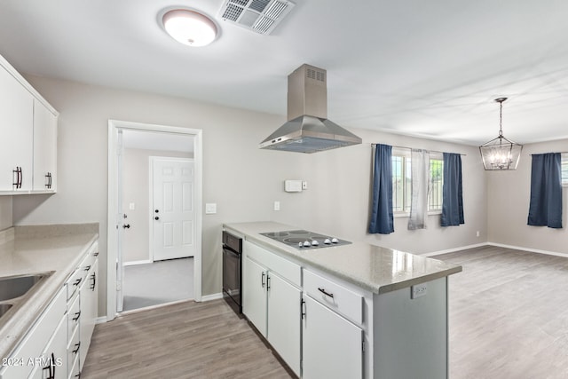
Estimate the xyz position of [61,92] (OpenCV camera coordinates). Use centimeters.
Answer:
(-218, -95, 260)

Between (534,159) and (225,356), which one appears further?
(534,159)

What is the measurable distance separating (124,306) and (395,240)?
4.38 metres

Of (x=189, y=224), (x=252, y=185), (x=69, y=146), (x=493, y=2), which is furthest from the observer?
(x=189, y=224)

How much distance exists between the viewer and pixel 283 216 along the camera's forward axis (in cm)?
377

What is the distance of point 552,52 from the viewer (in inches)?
80.7

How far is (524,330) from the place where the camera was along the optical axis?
2615 millimetres

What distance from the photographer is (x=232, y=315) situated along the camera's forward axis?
287cm

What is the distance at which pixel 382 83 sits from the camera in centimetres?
269

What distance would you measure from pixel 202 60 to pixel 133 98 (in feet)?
3.82

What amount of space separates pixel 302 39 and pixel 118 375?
110 inches

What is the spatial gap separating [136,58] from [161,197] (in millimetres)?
3325

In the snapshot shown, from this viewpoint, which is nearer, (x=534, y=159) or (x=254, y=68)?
(x=254, y=68)

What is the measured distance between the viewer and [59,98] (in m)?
2.59

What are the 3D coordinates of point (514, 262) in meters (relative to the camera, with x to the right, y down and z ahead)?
(4.43, 1.40, 5.09)

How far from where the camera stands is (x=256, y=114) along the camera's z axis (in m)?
3.60

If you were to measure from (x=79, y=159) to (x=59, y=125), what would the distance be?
1.16ft

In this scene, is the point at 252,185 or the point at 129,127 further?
the point at 252,185

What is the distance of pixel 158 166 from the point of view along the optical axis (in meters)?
5.06

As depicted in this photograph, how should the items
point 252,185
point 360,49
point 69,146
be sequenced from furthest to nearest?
1. point 252,185
2. point 69,146
3. point 360,49

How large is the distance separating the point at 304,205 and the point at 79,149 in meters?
2.77

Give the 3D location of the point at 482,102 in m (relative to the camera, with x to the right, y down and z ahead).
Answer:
(2.40, -1.05, 3.21)

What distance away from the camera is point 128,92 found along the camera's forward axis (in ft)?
9.43
